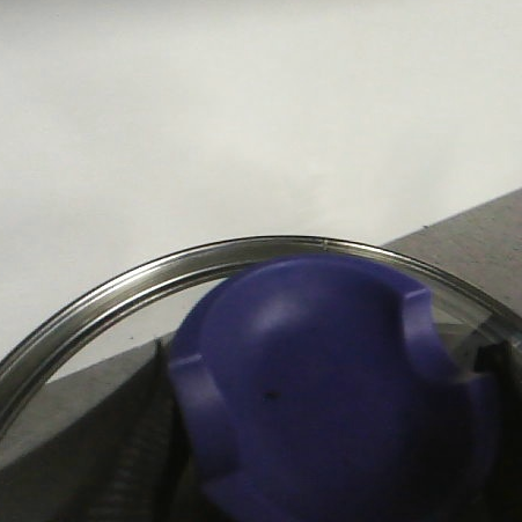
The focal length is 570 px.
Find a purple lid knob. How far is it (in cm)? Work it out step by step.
Position in the image: (330, 409)
Opposite edges: (175, 388), (494, 388)
Size in the image = 494 - 175 = 319 px
True size ≈ 5.7 cm
Distance from the camera = focal length × true size / size in the image = 570 × 5.7 / 319 = 10.2 cm
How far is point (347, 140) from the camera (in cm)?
44.9
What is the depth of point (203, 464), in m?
0.090
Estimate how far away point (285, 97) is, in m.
0.393
